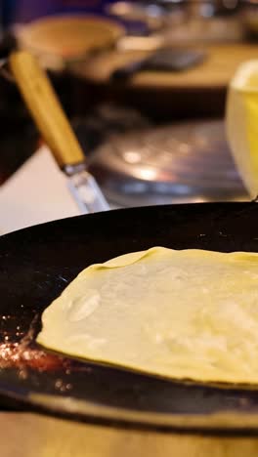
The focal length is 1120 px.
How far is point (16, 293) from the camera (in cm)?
74.1
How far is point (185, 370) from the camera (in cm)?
66.9
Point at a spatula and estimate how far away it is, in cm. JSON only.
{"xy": [56, 131], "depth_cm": 99.2}
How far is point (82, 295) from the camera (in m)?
0.745
